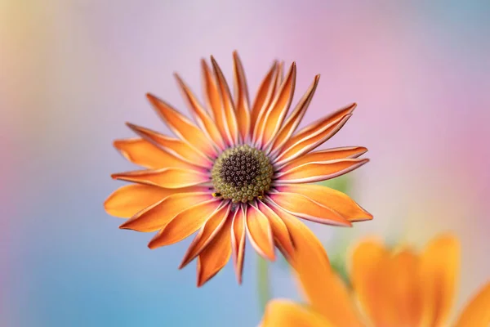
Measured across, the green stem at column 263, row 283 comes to 0.3 cm.
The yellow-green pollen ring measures 1.4 cm across.
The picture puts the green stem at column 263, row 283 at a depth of 16.2 cm.
